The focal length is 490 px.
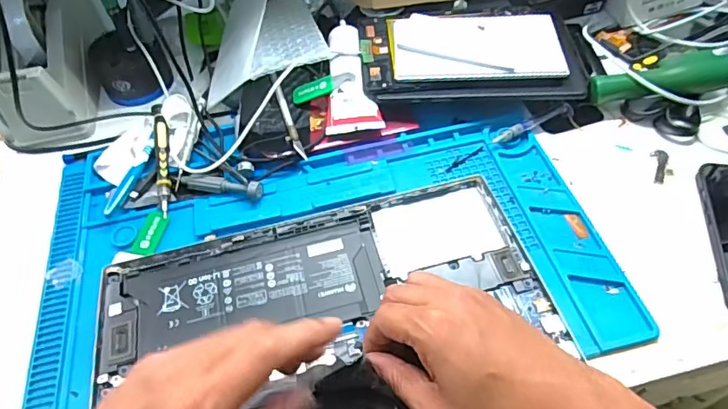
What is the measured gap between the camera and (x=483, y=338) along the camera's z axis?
28.6cm

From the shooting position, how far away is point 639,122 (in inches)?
20.24

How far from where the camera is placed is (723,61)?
1.661 ft

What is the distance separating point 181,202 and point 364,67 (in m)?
0.23

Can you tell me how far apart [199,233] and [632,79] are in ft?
1.48

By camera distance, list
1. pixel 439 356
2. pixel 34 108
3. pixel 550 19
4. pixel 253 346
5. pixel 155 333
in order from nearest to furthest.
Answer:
1. pixel 253 346
2. pixel 439 356
3. pixel 155 333
4. pixel 34 108
5. pixel 550 19

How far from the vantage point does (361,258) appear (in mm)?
422

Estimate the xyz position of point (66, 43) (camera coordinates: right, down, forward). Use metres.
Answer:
(-0.328, -0.177, 0.534)

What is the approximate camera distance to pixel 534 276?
404 mm

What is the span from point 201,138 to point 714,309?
0.48 metres

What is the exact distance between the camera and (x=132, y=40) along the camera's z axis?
52.5cm

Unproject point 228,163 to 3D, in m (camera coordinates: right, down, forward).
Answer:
(-0.134, -0.040, 0.481)

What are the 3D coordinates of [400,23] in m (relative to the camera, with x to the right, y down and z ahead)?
(0.040, -0.198, 0.538)

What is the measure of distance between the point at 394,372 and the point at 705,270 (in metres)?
0.28

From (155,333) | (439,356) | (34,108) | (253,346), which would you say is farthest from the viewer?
(34,108)

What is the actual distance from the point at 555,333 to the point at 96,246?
0.40 m

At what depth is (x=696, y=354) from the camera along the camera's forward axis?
376 millimetres

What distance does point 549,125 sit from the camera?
521mm

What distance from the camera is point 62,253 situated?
0.45m

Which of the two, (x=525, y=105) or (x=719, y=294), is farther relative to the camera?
(x=525, y=105)

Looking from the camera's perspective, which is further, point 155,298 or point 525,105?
point 525,105

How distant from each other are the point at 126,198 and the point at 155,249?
66 millimetres

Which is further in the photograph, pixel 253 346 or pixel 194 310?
pixel 194 310
